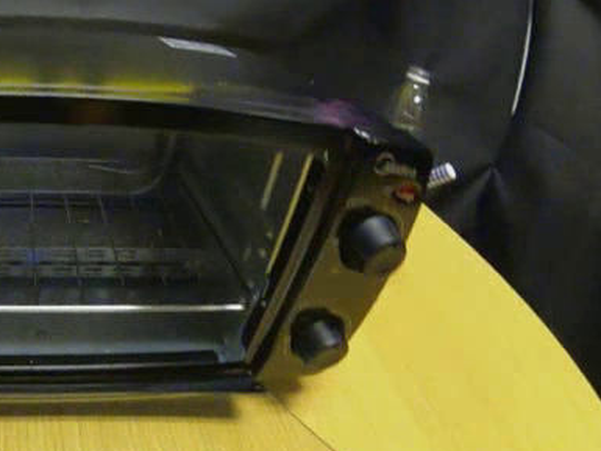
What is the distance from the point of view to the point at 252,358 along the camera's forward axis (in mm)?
249

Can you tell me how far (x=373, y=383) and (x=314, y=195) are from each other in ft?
0.557

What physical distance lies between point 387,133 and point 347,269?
72 millimetres

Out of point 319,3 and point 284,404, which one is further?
point 319,3

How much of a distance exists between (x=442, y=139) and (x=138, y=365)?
2.575 feet

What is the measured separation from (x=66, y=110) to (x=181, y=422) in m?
0.183

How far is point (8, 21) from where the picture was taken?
0.473 metres

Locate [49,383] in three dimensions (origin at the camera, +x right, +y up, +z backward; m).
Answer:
(-0.112, -0.083, -0.196)

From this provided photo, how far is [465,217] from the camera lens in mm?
1005

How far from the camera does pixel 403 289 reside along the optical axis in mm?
442

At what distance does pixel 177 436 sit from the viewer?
22.5cm

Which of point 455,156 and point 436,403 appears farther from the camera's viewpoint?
point 455,156

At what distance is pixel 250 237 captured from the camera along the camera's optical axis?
0.247m

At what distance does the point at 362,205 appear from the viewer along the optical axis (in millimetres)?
219

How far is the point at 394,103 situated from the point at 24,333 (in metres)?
0.484

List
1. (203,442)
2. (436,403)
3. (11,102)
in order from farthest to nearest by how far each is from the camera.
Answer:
1. (436,403)
2. (203,442)
3. (11,102)

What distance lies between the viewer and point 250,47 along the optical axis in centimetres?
65.0

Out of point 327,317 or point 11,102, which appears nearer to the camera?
point 11,102

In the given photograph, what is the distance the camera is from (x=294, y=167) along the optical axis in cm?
21.5

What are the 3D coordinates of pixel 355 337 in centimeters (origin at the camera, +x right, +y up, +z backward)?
(4.3, -8.7, -35.4)

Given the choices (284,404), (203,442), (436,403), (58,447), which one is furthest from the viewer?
(436,403)

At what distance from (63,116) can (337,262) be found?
0.139 metres

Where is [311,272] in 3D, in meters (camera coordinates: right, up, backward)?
(0.005, -0.023, -0.228)
